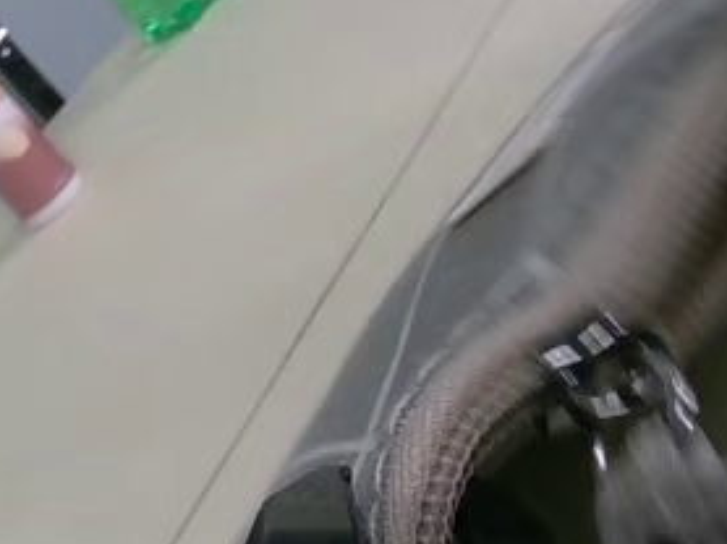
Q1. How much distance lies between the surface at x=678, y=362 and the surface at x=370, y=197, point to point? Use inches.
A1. 8.9 in

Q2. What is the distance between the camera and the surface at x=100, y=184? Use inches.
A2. 19.6 in

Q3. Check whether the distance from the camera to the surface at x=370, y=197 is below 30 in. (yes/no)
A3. yes

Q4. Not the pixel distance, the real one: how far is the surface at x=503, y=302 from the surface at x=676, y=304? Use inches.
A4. 0.6 in

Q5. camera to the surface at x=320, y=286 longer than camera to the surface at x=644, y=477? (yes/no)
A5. yes

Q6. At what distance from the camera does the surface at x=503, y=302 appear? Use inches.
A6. 3.2 in

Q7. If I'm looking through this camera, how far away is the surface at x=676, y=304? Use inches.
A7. 3.3 in

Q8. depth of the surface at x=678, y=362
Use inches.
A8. 3.2 in

